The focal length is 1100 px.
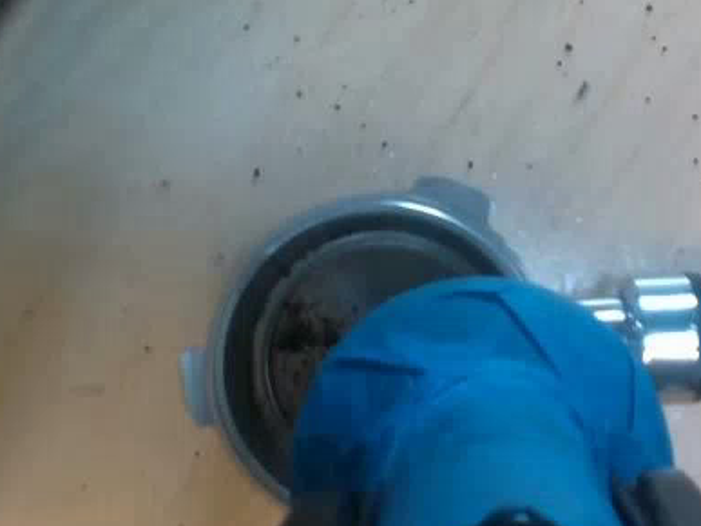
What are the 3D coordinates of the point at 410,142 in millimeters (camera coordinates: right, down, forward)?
(12, -25, 228)

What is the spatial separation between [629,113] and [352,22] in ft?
0.199

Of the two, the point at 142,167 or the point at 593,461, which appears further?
the point at 142,167

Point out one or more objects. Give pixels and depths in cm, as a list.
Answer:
- blue tamper (475, 434): 11.0 cm

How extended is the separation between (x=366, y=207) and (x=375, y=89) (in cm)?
3.4

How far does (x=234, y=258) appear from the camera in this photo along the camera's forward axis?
0.739ft

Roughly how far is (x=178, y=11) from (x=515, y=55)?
69 millimetres

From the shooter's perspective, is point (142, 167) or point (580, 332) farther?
point (142, 167)

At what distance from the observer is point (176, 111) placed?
0.745 ft

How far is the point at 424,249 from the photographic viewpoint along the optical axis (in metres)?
0.206

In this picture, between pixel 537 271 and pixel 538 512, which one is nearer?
pixel 538 512

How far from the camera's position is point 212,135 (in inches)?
8.94

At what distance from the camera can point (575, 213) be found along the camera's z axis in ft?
0.745

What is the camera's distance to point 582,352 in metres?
0.137

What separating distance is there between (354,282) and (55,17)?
8.2cm

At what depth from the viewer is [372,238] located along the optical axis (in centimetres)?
20.6

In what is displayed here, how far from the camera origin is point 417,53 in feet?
0.752

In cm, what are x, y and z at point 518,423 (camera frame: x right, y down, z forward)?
(1.7, 1.7, 11.2)
